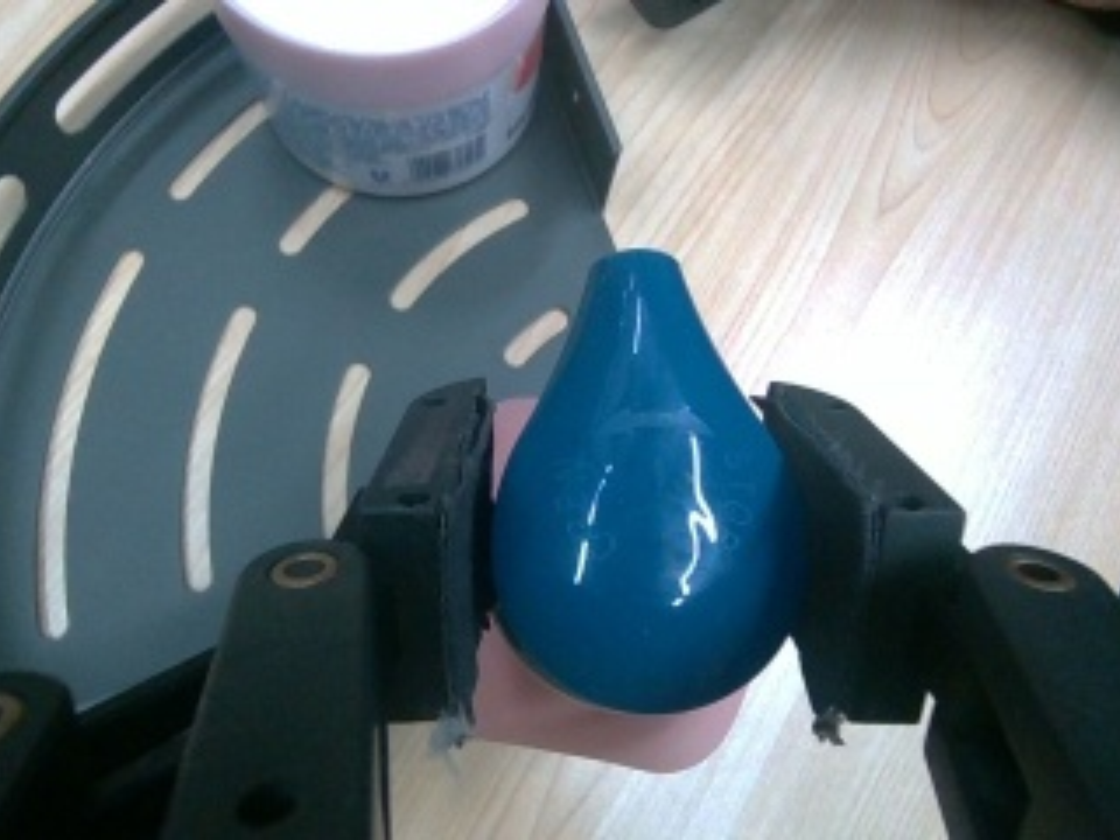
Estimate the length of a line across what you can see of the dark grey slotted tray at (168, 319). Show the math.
True size ≈ 14.2 cm
Endpoints: (3, 106), (321, 515)
Apparent size = √((321 - 3)² + (515 - 106)²) = 518 px
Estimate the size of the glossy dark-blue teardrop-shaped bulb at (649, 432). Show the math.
True size ≈ 5.7 cm
Endpoints: (649, 253), (649, 712)
Apparent size = 712 - 253 = 459 px
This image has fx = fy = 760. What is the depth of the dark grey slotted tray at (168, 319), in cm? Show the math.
Depth = focal length · true size / apparent size = 760 · 14.2 / 518 = 20.8 cm
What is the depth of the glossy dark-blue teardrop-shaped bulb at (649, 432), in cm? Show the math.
Depth = focal length · true size / apparent size = 760 · 5.7 / 459 = 9.4 cm
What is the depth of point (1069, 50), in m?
0.288
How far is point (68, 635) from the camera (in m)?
0.213
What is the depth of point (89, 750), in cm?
6.3
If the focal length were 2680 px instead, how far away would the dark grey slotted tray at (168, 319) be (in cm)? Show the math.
Depth = focal length · true size / apparent size = 2680 · 14.2 / 518 = 73.5 cm
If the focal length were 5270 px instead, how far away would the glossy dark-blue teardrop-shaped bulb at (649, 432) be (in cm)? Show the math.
Depth = focal length · true size / apparent size = 5270 · 5.7 / 459 = 65.4 cm
